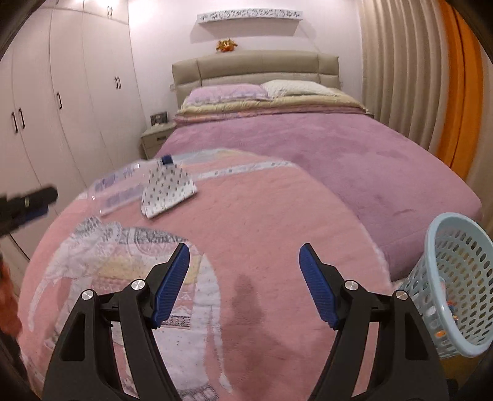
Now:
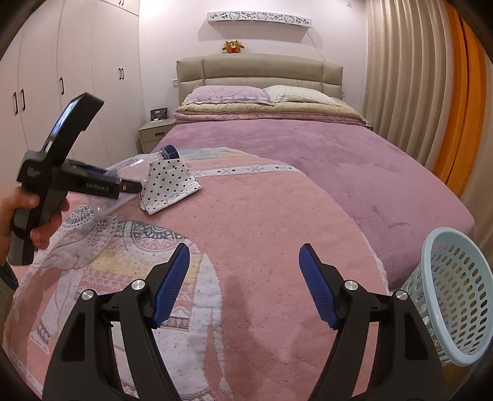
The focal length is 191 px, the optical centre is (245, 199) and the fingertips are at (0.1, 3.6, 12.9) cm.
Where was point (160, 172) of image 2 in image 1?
[159, 178]
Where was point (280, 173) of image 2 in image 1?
[275, 169]
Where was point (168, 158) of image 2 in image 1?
[165, 163]
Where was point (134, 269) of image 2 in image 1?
[139, 273]
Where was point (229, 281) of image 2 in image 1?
[227, 279]
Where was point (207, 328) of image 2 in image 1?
[207, 325]
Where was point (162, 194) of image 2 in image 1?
[161, 199]
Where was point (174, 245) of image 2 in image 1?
[174, 248]
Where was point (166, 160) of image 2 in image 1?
[164, 166]
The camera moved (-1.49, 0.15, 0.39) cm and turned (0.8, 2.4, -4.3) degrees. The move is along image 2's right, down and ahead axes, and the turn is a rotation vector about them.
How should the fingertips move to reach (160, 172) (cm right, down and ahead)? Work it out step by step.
In image 1: (159, 178)
Lens distortion: small
Without the rotation = (159, 178) rotated by (-0.8, -2.4, 4.3) degrees = (151, 173)
Disparity in x = 151 − 160 = -9 px, too small to triangulate
Depth by eye ≈ 25.2 cm
Right of the camera ≈ -12.3 cm
Down from the camera ≈ -3.9 cm
Offset = (right, down, depth) − fingertips = (-12.3, -3.9, 25.2) − (0.1, 3.6, 12.9) = (-12.4, -7.5, 12.3) cm
If I closed now, would that point be between the fingertips? no
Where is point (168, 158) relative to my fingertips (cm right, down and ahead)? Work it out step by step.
In image 1: (165, 163)
Lens distortion: small
Without the rotation = (165, 163) rotated by (-0.8, -2.4, 4.3) degrees = (159, 159)
Disparity in x = 159 − 168 = -9 px, too small to triangulate
Depth by eye ≈ 26.3 cm
Right of the camera ≈ -11.5 cm
Down from the camera ≈ -6.2 cm
Offset = (right, down, depth) − fingertips = (-11.5, -6.2, 26.3) − (0.1, 3.6, 12.9) = (-11.6, -9.8, 13.4) cm
If I closed now, would that point be between the fingertips? no
